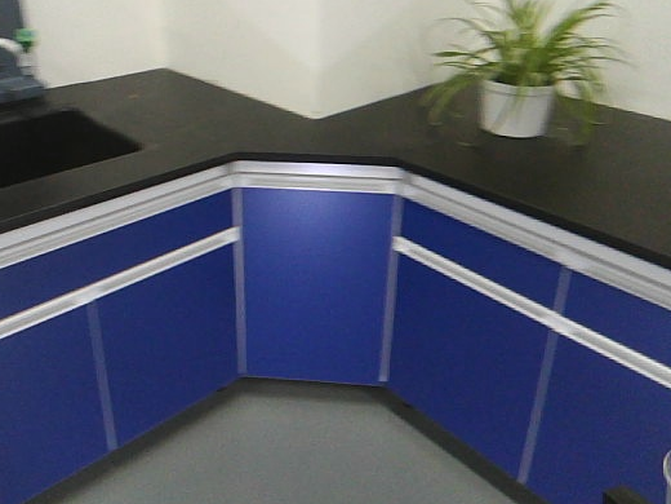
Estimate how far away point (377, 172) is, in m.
1.46
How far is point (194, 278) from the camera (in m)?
1.54
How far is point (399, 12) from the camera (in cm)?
175.4
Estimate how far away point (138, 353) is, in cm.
149.2
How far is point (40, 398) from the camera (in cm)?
135.6
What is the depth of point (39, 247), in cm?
125.1
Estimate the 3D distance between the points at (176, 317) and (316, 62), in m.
0.72
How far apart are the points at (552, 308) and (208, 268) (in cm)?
77.5
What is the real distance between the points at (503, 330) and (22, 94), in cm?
136.4
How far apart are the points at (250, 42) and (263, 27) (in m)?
0.07
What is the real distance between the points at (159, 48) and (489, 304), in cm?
129.3
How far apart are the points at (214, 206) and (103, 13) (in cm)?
81.1
